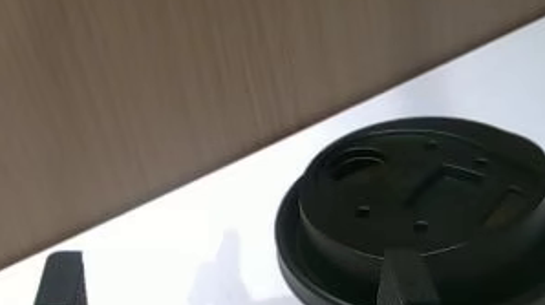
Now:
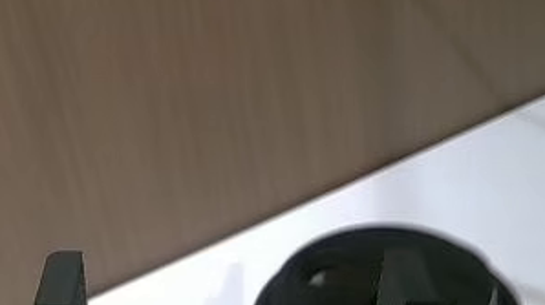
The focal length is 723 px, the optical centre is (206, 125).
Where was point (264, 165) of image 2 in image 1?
[285, 78]
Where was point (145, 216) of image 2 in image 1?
[161, 134]
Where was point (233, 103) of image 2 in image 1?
[251, 11]
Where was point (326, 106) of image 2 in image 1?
[350, 14]
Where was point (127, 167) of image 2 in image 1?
[140, 81]
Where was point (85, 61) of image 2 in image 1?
out of view
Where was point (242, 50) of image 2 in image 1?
out of view
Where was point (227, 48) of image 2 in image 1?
out of view
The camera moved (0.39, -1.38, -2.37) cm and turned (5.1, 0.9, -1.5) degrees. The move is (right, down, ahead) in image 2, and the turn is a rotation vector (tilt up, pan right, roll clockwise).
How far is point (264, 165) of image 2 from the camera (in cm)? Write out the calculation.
Match in image 1: (285, 78)
Lens distortion: small
Corrected for the turn = (285, 78) rotated by (-5.1, -0.9, 1.5) degrees = (274, 144)
Shift in y = 144 - 165 = -21 px
Pixels from centre = 144 - 125 = 19 px
Depth = (focal length * move down - pixels from centre * move ahead) / shift = (723 * (-1.38) - 19 * (-2.37)) / (-21) = (-997.74 - (-45.03)) / (-21) = -952.71 / (-21) = 45.4 cm
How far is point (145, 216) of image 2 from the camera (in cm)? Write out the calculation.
Match in image 1: (161, 134)
Lens distortion: small
Corrected for the turn = (161, 134) rotated by (-5.1, -0.9, 1.5) degrees = (148, 197)
Shift in y = 197 - 216 = -19 px
Pixels from centre = 197 - 125 = 72 px
Depth = (focal length * move down - pixels from centre * move ahead) / shift = (723 * (-1.38) - 72 * (-2.37)) / (-19) = (-997.74 - (-170.64)) / (-19) = -827.1 / (-19) = 43.5 cm
